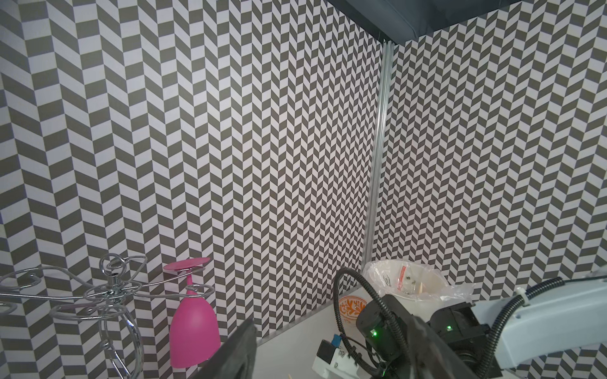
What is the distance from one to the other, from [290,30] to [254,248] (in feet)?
1.776

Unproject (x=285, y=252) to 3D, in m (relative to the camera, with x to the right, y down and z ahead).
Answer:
(-0.113, 0.138, 0.644)

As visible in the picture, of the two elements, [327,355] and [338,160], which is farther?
[338,160]

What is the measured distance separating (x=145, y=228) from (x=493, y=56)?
93.3cm

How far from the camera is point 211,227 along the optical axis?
0.496 metres

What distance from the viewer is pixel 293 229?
65.2 cm

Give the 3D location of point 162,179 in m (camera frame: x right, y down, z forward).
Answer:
(-0.317, -0.046, 0.419)

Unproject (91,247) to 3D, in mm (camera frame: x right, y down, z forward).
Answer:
(-404, 70, 370)

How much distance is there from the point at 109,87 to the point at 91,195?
172mm

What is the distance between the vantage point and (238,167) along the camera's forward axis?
0.513m

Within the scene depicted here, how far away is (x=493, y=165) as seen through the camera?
600 mm

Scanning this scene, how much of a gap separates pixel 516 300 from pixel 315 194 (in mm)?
515

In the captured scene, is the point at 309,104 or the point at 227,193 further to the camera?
the point at 309,104

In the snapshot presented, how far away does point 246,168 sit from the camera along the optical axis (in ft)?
1.721

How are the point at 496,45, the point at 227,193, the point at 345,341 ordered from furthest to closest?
the point at 496,45
the point at 227,193
the point at 345,341

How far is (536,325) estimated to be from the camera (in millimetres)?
242

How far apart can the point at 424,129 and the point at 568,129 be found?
329 mm

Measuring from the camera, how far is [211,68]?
0.441 metres

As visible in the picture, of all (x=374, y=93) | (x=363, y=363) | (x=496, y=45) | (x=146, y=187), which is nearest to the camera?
(x=363, y=363)

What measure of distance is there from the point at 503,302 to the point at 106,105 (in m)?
0.661

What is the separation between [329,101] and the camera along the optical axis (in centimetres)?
66.0

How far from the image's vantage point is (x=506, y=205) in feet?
1.927

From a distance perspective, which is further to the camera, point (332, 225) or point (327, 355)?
point (332, 225)
